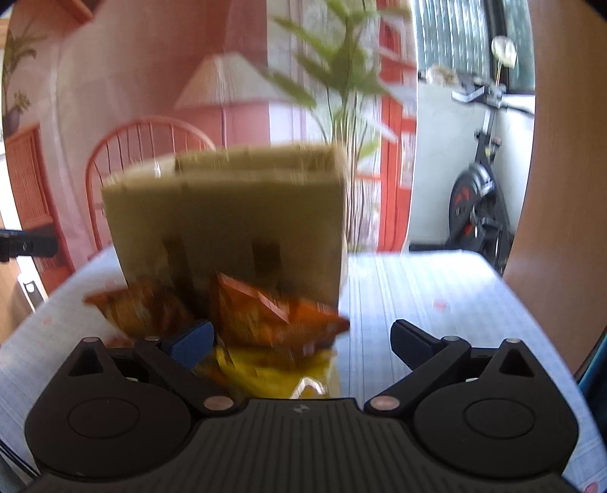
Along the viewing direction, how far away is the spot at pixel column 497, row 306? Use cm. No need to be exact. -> 38 cm
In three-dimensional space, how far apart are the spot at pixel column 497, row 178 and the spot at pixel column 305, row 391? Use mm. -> 1255 mm
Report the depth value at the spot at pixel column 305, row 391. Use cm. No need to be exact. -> 21 cm
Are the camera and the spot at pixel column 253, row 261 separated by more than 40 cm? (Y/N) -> N
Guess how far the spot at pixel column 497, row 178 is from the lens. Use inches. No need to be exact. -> 39 in
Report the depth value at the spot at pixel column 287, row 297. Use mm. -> 310 mm
